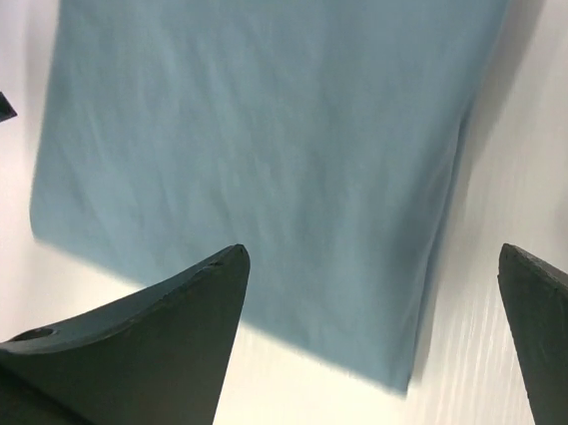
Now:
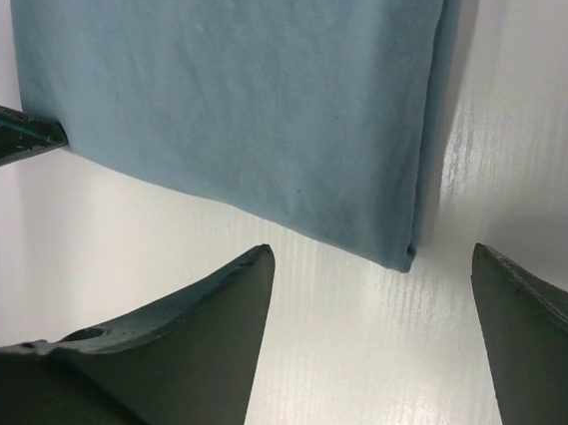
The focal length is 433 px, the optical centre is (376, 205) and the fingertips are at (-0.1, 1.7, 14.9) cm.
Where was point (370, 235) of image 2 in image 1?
[375, 362]
